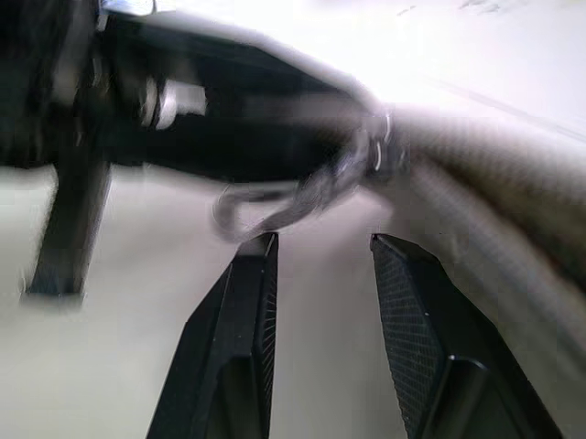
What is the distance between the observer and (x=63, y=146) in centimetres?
9.7

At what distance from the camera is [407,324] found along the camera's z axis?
7.0cm

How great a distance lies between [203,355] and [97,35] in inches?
3.41

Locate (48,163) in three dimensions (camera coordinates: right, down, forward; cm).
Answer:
(-6.7, -1.6, 10.0)

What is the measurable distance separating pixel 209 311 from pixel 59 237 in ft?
0.19

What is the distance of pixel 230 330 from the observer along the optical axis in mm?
61

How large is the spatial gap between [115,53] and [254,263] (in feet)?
0.23

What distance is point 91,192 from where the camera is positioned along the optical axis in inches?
3.98

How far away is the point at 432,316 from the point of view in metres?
0.06

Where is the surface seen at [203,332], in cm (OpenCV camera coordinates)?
(-1.5, 2.0, 6.2)

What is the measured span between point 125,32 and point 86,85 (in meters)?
0.02

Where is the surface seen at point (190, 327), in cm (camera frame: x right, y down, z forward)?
(-1.7, 1.9, 6.4)

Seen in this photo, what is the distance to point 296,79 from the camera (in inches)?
3.37

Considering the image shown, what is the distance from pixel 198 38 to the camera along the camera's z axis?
0.09 metres

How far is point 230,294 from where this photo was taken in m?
0.07

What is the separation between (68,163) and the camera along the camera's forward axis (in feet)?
0.32
